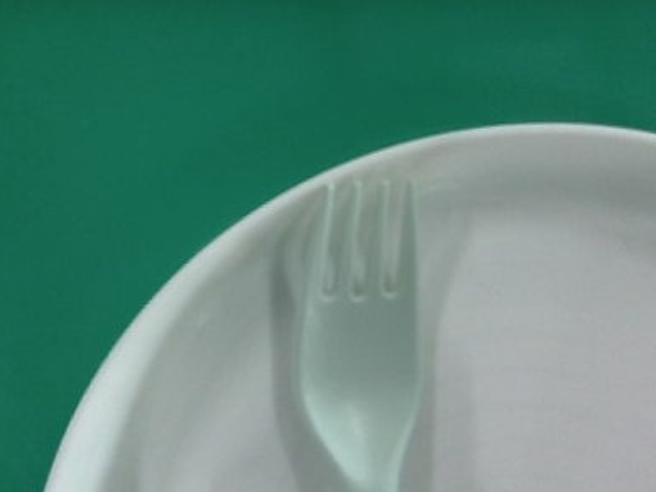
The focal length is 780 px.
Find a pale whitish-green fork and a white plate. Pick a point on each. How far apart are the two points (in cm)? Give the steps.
Pale whitish-green fork: at (357, 354), depth ≈ 15.3 cm
White plate: at (623, 288), depth ≈ 15.4 cm
Offset across the image ≈ 5.4 cm
Depth offset = 15.4 - 15.3 = 0.1 cm
Total distance = √(offset across the image² + depth offset²) = √(5.4² + 0.1²) = 5.4 cm
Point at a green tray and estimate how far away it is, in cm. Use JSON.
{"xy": [78, 7], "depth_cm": 16.0}
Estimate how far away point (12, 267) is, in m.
0.163
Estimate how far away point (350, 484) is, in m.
0.155
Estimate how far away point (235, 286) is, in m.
0.153
